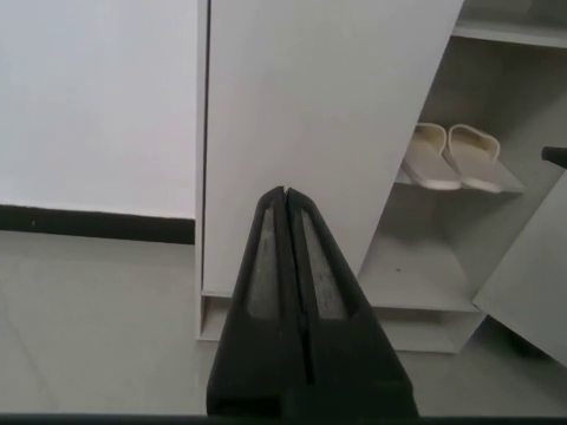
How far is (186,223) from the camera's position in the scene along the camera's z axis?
89.4cm

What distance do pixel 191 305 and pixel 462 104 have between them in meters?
0.685

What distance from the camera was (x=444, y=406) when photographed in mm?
749

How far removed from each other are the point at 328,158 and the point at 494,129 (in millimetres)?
398

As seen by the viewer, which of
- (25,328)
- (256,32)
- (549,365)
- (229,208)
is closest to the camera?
(256,32)

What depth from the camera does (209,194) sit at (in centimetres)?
53.3

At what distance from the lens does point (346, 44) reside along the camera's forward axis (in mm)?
436

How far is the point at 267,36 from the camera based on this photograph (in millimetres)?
422

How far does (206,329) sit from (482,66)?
0.720 meters

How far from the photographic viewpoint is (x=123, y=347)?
712 millimetres

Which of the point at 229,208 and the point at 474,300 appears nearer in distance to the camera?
the point at 229,208

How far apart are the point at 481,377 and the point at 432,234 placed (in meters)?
0.309

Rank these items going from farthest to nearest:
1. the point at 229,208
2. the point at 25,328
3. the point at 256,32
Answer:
the point at 25,328
the point at 229,208
the point at 256,32

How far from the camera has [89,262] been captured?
0.836 meters

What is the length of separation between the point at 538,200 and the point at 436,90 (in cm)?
28.1

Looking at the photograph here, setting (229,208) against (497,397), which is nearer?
(229,208)

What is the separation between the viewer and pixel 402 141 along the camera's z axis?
51.3 cm

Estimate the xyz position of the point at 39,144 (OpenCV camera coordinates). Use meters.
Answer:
(-0.511, -0.143, 0.762)

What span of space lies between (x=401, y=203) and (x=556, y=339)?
0.384 metres

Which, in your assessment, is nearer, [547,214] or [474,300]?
[547,214]

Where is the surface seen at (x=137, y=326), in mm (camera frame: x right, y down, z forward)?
(-295, 229, 749)

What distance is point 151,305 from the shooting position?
0.789 metres

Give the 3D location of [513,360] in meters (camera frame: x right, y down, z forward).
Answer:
(0.493, 0.320, 0.858)
